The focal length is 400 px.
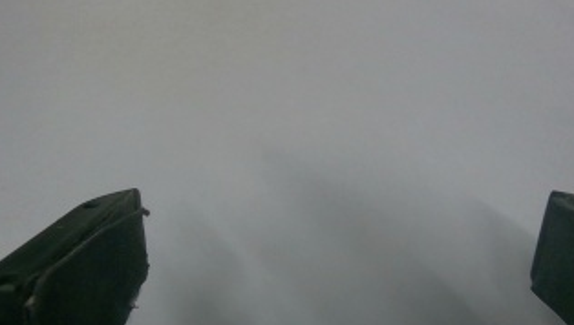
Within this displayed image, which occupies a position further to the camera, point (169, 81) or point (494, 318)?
point (169, 81)

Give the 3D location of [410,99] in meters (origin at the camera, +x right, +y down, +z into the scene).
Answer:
(0.050, -0.025, 0.161)

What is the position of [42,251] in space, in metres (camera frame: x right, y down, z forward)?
(-0.039, 0.014, 0.063)

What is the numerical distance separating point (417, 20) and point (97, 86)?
154 millimetres

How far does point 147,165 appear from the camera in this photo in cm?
15.4

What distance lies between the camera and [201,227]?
0.440 ft

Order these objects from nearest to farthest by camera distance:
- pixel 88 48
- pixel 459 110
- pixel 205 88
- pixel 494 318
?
pixel 494 318, pixel 459 110, pixel 205 88, pixel 88 48

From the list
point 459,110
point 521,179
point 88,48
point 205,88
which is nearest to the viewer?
point 521,179

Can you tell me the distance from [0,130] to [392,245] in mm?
170

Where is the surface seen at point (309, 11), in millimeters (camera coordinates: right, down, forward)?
(12, -77, 207)

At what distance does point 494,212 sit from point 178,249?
0.341ft

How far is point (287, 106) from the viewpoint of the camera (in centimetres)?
16.6

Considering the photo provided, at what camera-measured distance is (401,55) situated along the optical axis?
0.586 ft

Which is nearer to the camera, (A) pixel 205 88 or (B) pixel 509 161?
(B) pixel 509 161

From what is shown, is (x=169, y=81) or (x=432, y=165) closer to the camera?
(x=432, y=165)

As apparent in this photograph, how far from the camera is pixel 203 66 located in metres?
0.188

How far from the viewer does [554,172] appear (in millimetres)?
133

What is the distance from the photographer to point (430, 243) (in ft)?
0.399

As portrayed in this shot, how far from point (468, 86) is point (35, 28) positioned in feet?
0.737

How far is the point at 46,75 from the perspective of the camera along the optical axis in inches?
7.73

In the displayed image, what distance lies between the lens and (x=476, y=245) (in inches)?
4.71

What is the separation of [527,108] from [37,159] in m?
0.195

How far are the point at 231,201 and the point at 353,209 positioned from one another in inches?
1.68
